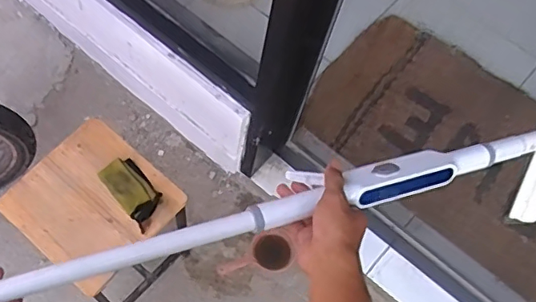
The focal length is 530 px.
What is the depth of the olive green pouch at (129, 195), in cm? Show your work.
Opposite edges: (110, 162), (153, 215)
Real span ≈ 13.9 cm
Span in pixels = √((153 - 110)² + (215 - 162)²) = 68 px
Depth = focal length × real span / span in pixels = 530 × 13.9 / 68 = 108.3 cm
